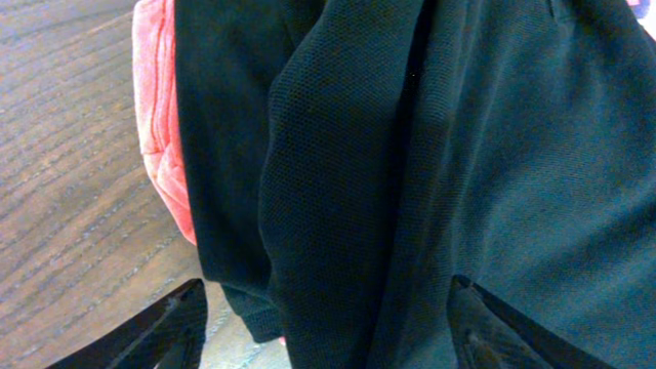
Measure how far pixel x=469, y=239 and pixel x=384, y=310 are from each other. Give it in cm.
Around 5.8 cm
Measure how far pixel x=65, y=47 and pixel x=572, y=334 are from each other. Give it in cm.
Around 25.5 cm
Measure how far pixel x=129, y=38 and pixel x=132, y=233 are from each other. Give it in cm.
Around 8.8 cm
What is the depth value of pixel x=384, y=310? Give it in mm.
Around 93 mm
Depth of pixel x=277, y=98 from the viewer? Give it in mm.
Around 88 mm
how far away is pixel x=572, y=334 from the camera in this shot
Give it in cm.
Around 14.1 cm
